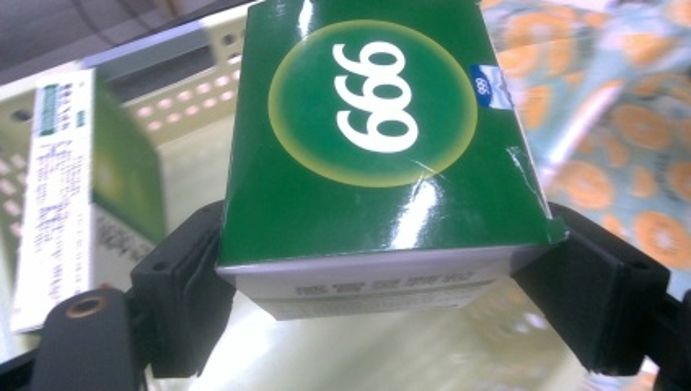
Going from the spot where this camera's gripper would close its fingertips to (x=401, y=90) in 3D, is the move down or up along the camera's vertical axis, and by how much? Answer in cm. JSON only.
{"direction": "up", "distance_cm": 3.1}

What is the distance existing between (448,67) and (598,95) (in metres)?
0.155

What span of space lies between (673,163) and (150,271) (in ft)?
1.331

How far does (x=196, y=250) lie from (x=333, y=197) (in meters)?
0.028

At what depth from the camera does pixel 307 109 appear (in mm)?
77

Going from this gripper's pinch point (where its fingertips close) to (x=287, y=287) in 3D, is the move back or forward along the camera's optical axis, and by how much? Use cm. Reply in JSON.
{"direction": "back", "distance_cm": 3.6}

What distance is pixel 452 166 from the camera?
0.072 m

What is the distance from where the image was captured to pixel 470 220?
6.7 cm

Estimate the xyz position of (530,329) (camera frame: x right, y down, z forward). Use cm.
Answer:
(9.7, 7.0, 18.4)

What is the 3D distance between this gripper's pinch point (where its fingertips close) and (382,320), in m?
0.147

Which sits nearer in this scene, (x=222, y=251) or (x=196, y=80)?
(x=222, y=251)

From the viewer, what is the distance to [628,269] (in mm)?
61

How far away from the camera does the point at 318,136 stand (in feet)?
0.243

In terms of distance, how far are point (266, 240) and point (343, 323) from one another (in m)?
0.187

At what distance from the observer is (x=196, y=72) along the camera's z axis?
0.268 meters

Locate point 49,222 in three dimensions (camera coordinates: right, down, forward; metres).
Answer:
(-0.134, 0.012, 0.159)

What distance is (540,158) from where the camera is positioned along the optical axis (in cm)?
18.3

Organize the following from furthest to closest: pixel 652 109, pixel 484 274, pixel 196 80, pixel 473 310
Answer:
pixel 652 109, pixel 196 80, pixel 473 310, pixel 484 274

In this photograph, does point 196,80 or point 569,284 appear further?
point 196,80

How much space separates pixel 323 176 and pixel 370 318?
0.190 meters

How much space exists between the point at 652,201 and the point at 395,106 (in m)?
0.323

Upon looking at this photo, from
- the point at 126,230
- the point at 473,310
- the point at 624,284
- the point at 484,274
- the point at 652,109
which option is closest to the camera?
the point at 624,284

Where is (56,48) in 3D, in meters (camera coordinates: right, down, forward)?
(-1.001, -0.511, 1.212)

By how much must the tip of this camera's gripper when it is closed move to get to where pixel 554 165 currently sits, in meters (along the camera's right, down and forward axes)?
(0.098, -0.023, 0.068)

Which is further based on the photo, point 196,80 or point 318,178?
point 196,80

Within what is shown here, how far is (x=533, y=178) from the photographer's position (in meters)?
0.072

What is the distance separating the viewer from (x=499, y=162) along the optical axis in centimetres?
7.3
